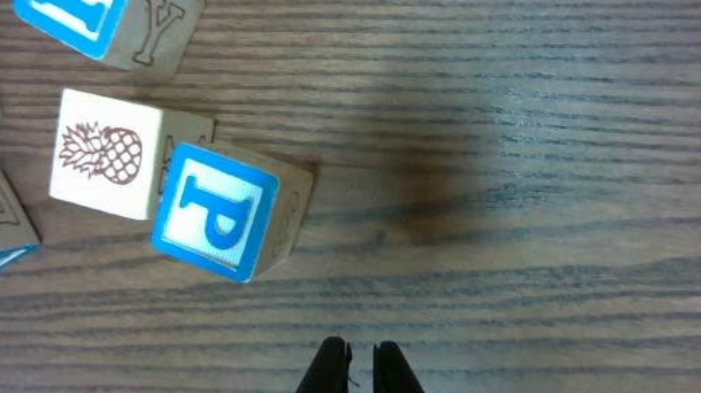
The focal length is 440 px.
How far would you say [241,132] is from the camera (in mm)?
142

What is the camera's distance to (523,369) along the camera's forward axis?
0.129 m

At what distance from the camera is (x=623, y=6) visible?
0.383 ft

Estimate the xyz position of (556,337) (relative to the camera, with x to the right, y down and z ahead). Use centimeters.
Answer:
(6.2, 4.2, 12.6)

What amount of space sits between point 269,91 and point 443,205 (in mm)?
65

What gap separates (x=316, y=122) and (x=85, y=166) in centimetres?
6.4

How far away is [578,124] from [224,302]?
124mm

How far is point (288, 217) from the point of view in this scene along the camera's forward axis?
0.410 ft

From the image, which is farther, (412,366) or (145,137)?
(412,366)

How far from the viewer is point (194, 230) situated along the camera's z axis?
4.51 inches

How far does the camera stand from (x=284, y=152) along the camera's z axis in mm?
140

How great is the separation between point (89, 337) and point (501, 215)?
0.149 m

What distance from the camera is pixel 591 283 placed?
123 millimetres

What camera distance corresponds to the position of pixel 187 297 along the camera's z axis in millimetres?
150

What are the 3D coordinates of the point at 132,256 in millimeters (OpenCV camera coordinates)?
(-75, 21, 154)

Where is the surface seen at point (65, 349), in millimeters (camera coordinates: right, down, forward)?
(-103, 56, 162)

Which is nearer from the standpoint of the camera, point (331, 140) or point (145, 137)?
point (145, 137)

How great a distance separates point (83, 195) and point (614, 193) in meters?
0.147

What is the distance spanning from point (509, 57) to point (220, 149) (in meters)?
0.087

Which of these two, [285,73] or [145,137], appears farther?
[285,73]

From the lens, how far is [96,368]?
16.0 centimetres
